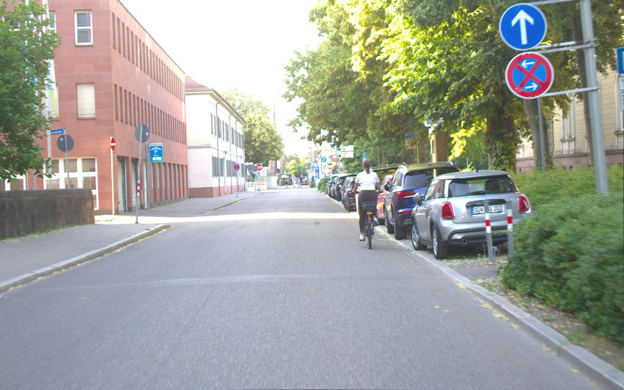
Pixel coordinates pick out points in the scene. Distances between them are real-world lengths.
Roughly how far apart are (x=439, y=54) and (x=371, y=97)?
15941 mm

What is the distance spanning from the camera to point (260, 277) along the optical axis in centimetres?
1641

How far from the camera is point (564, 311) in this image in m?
11.2

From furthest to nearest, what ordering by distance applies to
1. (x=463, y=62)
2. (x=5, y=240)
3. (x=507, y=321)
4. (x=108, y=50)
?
(x=108, y=50)
(x=463, y=62)
(x=5, y=240)
(x=507, y=321)

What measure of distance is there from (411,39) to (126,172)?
13519mm

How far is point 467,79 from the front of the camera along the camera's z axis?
111 feet

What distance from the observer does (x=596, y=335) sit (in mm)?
9631

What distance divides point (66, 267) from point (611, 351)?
1282 cm

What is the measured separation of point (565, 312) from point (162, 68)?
171 ft

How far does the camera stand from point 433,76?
34.7 metres

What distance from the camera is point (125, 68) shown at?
155 feet

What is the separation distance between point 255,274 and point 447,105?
20.1 m

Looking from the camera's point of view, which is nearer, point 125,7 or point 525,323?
point 525,323

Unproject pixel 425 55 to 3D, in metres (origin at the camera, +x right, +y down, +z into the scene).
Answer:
(3.79, -4.42, 36.50)

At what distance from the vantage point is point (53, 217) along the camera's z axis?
3021 cm

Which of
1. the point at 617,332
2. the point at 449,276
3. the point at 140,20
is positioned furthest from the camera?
the point at 140,20

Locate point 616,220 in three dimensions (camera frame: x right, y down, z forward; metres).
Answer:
(2.89, 0.28, 10.49)

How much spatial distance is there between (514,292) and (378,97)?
38.5m

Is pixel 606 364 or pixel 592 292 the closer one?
pixel 606 364

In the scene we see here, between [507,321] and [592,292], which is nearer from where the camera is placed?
[592,292]

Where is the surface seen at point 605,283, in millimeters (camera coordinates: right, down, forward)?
(2548, 795, 9592)

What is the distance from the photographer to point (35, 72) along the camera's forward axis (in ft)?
88.1

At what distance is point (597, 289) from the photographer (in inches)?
401
